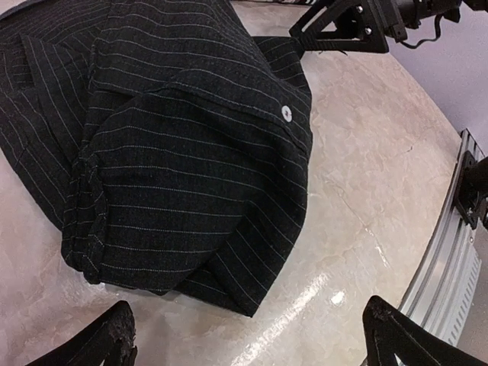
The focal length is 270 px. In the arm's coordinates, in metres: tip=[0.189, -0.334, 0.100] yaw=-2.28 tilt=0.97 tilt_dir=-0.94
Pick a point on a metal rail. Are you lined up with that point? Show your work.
Metal rail: at (450, 252)
Spot straight below the gripper: (204, 314)
Offset right in the image: about 0.328 m
Offset up in the image: about 0.045 m
Image right, in the arm's axes = (cos(yaw), sin(yaw)) = (cos(-2.28), sin(-2.28)) = (-0.651, -0.759)
Image up, in the arm's axes = (-sin(yaw), cos(yaw)) = (0.759, -0.651)
Move = offset right * image right + offset up * image up = 0.328 * (-0.651, -0.759) + 0.045 * (0.759, -0.651) = (-0.179, -0.278) m
Goal = tip + move = (0.189, -0.334) + (-0.179, -0.278) = (0.010, -0.612) m
Distance to move = sqrt((-0.179)^2 + (-0.278)^2) = 0.331 m
Lined up (within 0.02 m)? 0.331 >= 0.02, so no
